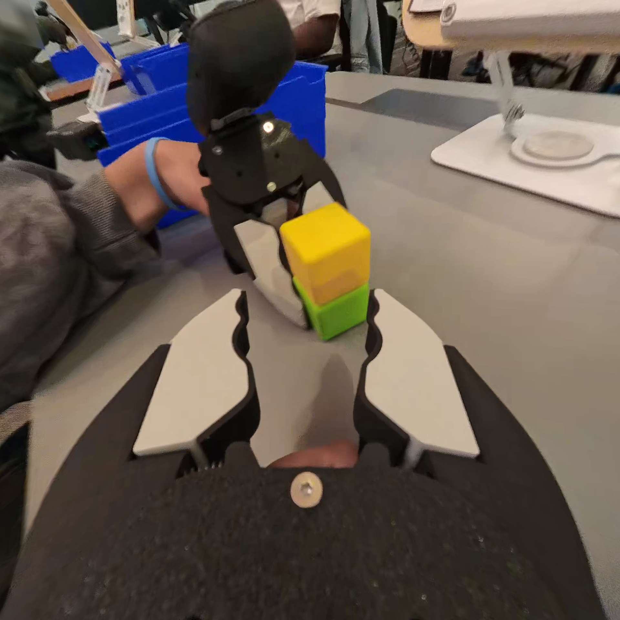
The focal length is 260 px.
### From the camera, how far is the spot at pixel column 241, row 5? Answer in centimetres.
10.4 centimetres.

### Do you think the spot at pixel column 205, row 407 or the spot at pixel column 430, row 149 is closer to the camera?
The spot at pixel column 205, row 407.

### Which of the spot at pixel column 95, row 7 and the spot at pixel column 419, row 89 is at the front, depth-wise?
The spot at pixel column 419, row 89.

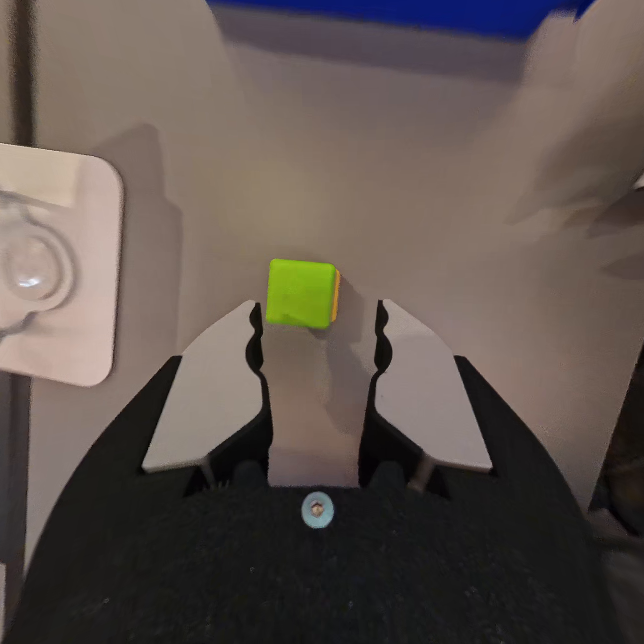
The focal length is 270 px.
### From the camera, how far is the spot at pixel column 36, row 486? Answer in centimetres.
30.9 centimetres.

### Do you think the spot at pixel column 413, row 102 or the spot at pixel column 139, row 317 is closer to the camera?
The spot at pixel column 413, row 102.

